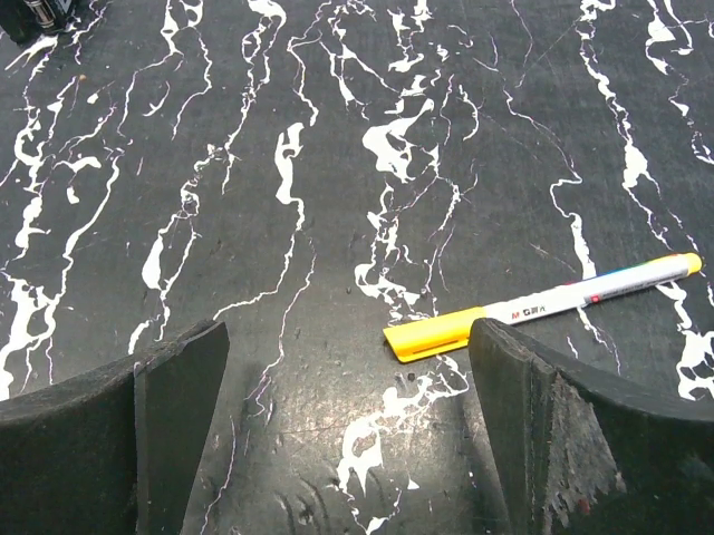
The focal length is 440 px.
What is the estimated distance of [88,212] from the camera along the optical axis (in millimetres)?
217

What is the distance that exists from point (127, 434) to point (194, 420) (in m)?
0.034

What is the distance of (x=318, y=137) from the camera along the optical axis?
23.4 centimetres

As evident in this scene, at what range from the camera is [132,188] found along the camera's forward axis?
0.729 feet

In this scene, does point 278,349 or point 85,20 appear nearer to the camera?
point 278,349

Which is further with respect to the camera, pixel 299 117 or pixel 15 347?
pixel 299 117

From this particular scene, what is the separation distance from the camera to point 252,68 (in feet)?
0.847

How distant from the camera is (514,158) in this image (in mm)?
225

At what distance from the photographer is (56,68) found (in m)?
0.262

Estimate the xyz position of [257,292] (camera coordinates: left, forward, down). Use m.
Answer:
(0.045, 0.196, 0.009)

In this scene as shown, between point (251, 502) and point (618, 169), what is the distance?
22.8 centimetres

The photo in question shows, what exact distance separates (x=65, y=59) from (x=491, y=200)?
0.875 feet

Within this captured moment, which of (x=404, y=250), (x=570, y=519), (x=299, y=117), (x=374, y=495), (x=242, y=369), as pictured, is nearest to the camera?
(x=570, y=519)

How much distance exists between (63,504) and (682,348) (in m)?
0.214

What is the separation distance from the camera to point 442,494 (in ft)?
0.526

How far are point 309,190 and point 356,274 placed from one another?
0.053m

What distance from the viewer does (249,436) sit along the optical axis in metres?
0.170

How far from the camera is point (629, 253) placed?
20.1 cm

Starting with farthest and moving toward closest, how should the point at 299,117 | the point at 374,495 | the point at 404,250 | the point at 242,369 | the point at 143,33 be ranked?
the point at 143,33 → the point at 299,117 → the point at 404,250 → the point at 242,369 → the point at 374,495

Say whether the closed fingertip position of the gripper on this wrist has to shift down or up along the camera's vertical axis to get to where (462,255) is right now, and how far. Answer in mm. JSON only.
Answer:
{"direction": "up", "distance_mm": 24}

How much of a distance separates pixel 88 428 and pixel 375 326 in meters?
0.128

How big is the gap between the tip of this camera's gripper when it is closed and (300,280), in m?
0.054

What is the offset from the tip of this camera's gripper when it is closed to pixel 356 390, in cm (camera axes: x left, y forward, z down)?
(-0.8, 2.8, 3.1)

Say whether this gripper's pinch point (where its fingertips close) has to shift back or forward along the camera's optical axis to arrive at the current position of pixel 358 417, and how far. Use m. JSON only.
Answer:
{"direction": "forward", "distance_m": 0.023}

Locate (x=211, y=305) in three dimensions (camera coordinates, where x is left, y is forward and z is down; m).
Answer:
(0.065, 0.194, 0.015)

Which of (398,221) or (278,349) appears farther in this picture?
(398,221)

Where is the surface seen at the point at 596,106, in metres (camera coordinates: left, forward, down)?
(-0.132, 0.240, -0.091)
